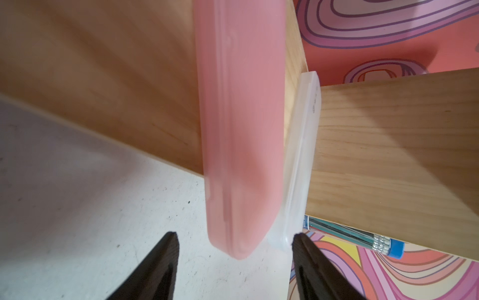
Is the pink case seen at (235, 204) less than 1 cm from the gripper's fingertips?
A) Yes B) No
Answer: B
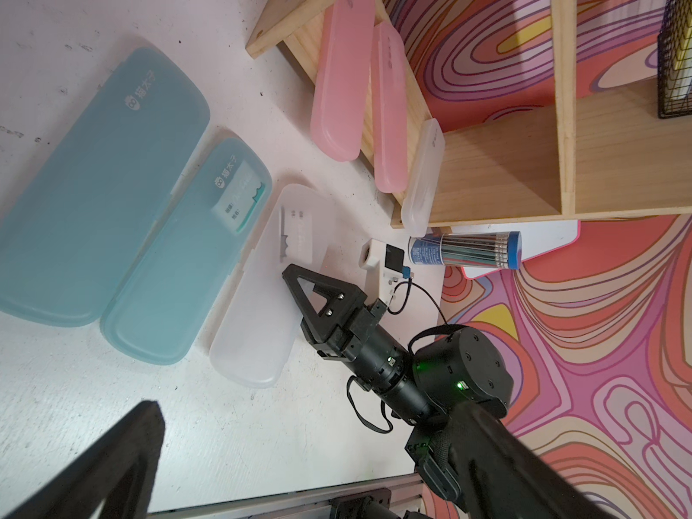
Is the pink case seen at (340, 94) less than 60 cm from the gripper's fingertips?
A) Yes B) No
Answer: A
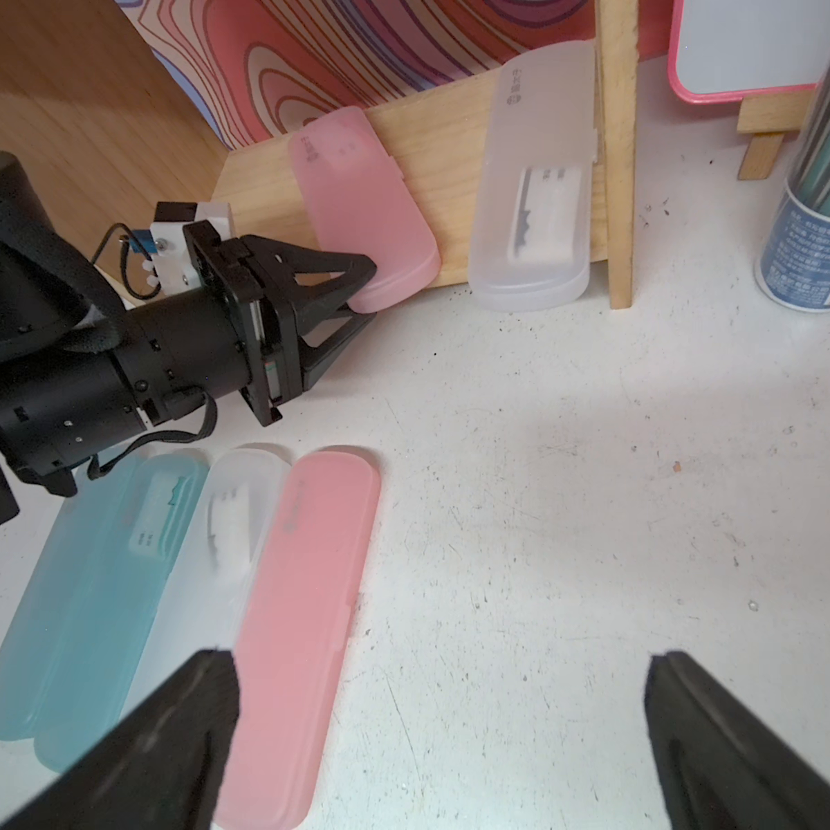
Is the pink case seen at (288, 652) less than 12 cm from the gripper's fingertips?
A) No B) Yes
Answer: A
